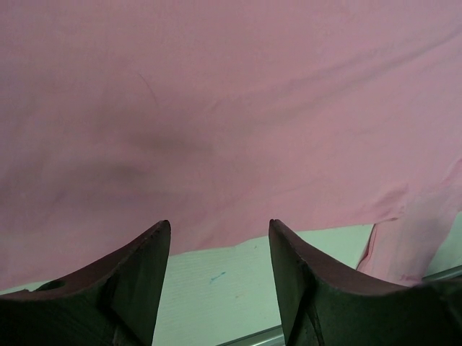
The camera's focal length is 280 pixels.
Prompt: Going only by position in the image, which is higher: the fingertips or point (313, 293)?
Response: the fingertips

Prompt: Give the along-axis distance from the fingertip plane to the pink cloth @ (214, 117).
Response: ~8.3 centimeters

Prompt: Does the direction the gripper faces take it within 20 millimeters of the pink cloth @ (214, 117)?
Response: yes

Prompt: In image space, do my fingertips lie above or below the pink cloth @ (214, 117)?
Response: below

